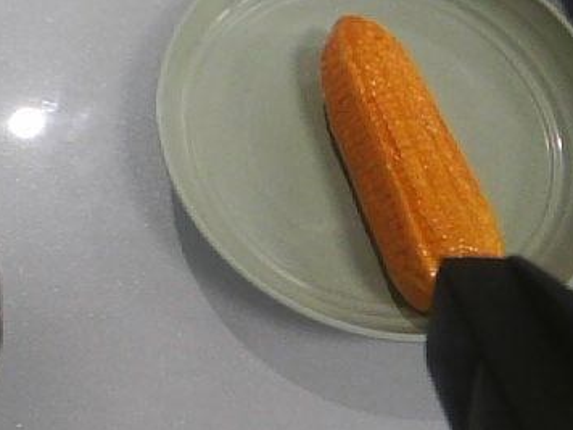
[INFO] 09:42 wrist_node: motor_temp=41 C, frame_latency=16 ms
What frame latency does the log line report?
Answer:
16 ms
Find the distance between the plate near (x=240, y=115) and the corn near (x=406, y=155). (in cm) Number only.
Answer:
7.8
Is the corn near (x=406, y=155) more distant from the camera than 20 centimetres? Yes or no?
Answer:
Yes
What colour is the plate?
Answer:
The plate is a pale green.
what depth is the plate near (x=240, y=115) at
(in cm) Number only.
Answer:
34.5
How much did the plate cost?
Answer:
Can't tell from the photo.
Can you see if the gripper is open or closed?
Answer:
Can't tell; only part is visible.
